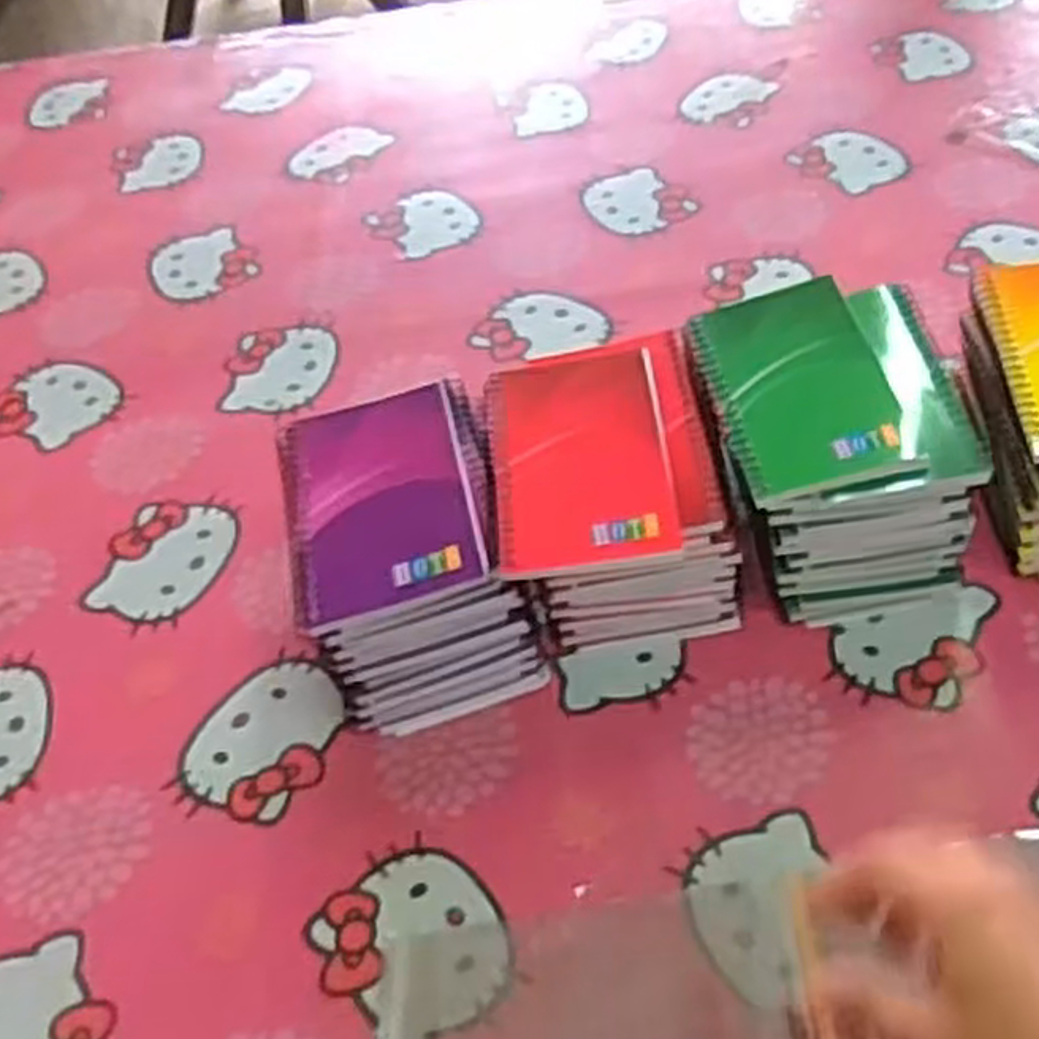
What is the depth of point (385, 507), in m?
0.544
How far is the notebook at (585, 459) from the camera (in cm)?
55.3
